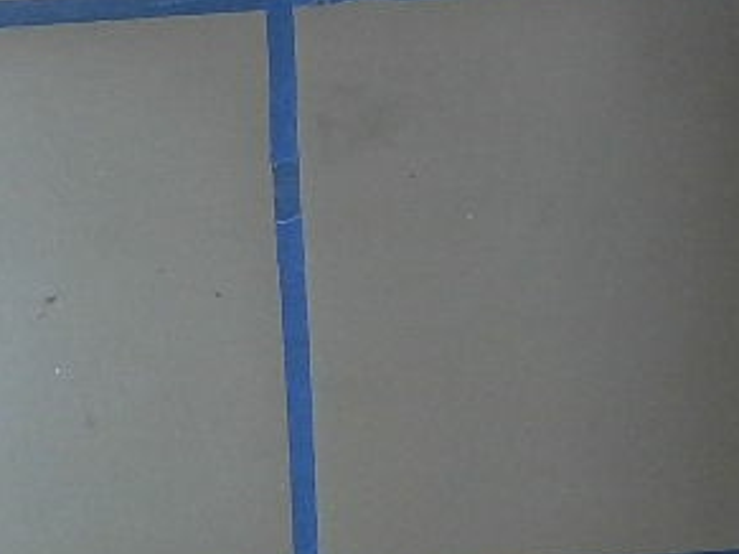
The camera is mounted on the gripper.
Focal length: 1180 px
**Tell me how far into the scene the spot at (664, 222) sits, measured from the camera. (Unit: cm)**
46.7 cm

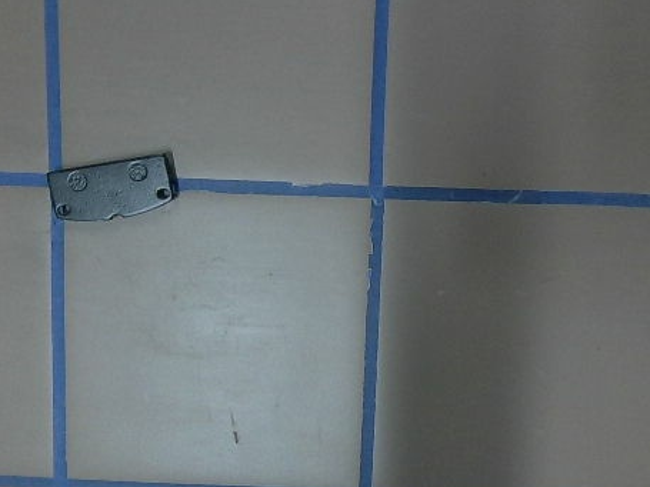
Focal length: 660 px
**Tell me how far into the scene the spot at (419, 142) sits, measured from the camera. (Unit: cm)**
49.0 cm

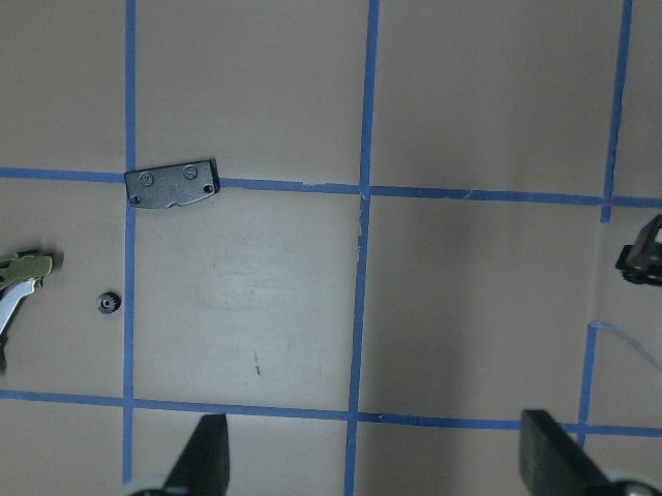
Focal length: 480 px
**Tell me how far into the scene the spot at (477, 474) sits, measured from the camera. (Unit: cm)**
51.2 cm

